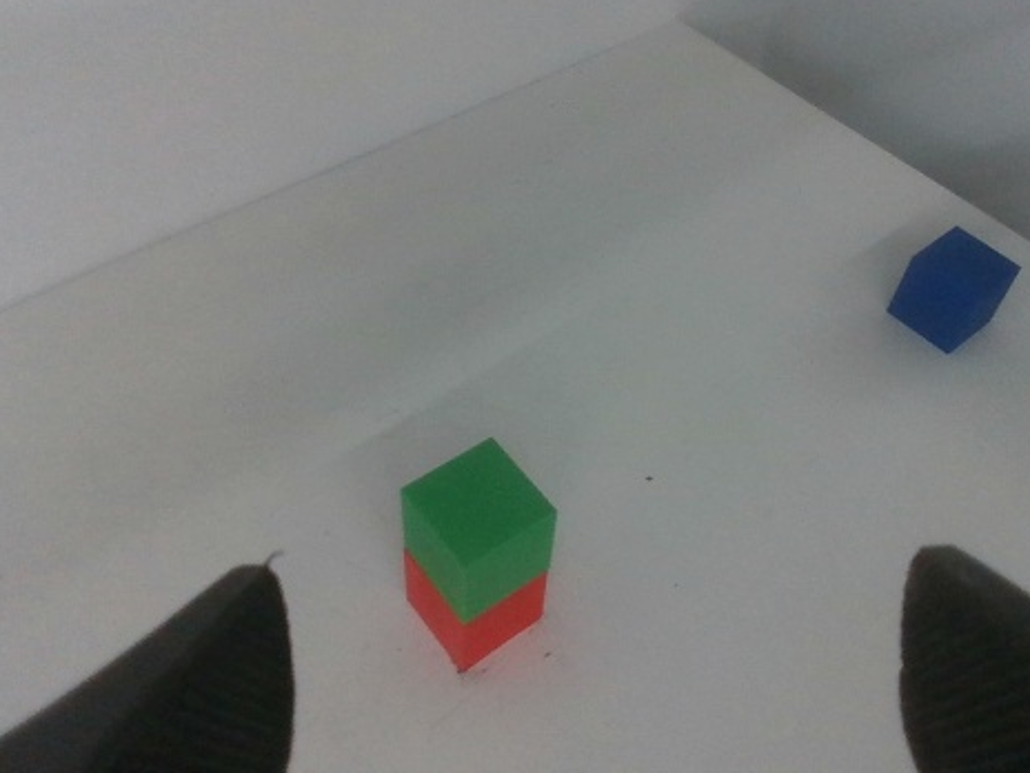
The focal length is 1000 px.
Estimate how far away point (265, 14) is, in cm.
63.2
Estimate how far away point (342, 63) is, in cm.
69.6
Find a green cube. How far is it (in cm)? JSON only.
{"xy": [480, 516], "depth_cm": 43.3}
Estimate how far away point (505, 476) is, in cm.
44.6
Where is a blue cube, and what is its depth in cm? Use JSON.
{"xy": [957, 276], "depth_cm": 61.7}
